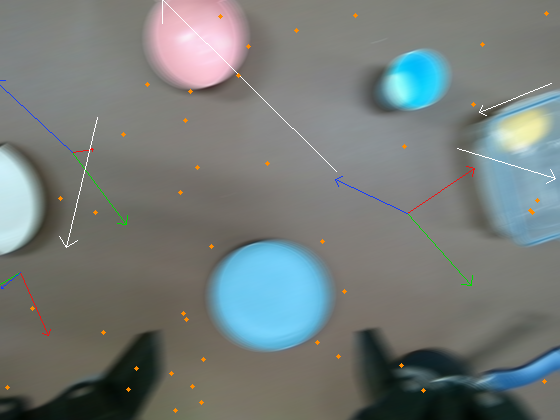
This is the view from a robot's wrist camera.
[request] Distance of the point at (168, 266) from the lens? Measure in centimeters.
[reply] Approx. 60.0cm
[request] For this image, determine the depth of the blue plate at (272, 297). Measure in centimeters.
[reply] Approx. 60.3cm
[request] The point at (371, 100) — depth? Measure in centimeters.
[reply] Approx. 54.2cm
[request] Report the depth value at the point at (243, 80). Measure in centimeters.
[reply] Approx. 54.1cm
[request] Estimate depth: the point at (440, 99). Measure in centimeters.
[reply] Approx. 54.0cm
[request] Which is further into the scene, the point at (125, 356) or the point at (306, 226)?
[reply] The point at (306, 226)
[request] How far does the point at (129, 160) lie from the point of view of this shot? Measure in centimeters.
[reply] Approx. 56.8cm
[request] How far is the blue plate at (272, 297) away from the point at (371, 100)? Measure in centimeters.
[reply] Approx. 37.3cm
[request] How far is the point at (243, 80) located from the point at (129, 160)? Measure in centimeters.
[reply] Approx. 23.4cm
